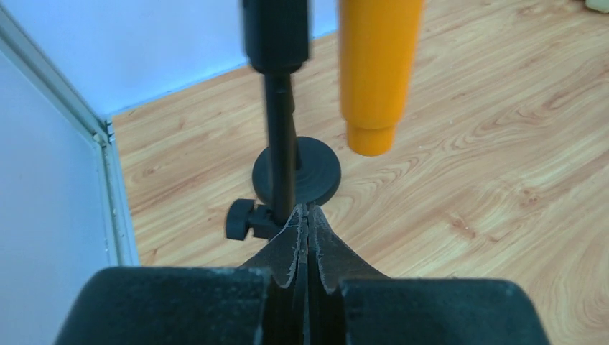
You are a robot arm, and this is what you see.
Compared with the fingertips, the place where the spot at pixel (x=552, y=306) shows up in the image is lower.
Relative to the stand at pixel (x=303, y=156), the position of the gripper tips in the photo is lower.
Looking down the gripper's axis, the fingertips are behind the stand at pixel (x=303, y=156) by 18 cm.
